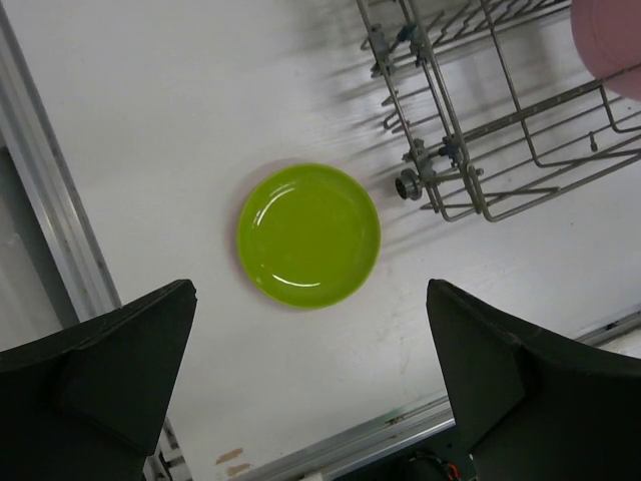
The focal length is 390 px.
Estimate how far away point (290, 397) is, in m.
0.441
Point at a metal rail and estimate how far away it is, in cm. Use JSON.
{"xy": [50, 199], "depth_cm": 39.1}
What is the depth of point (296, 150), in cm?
42.1
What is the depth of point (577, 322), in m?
0.504
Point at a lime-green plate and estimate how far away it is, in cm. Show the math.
Location: (307, 235)
Edges: (236, 235), (381, 235)
Span in pixels = 381 − 236 = 145 px
True span ≈ 15.6 cm
Distance = focal length × true span / span in pixels = 390 × 15.6 / 145 = 42.0 cm
